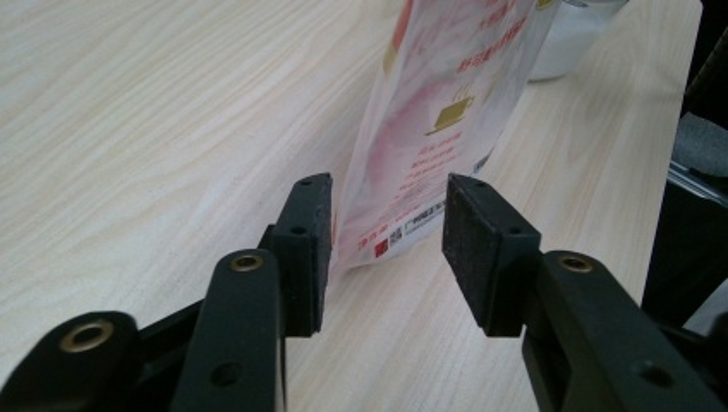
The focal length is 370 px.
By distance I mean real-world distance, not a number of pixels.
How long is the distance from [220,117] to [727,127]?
1592 millimetres

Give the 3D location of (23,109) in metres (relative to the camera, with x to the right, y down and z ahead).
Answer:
(-0.191, -0.055, 0.207)

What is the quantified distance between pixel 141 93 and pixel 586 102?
31.7 cm

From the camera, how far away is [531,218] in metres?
0.226

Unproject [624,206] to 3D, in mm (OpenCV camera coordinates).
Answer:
(170, 0, 242)

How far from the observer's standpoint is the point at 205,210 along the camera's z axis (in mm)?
195

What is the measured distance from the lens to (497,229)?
8.1 centimetres

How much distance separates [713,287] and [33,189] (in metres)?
0.478

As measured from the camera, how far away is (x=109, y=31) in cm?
24.7

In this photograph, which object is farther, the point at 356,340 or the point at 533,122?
the point at 533,122

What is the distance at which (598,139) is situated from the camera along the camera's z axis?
0.271 m

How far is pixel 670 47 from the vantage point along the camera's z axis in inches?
13.81

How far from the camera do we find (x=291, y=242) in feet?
0.260

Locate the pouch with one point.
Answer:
(438,129)

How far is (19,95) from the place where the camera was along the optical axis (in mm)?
212

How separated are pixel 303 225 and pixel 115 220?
5.90 inches

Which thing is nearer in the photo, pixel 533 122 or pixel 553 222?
pixel 553 222

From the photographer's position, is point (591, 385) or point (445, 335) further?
point (445, 335)
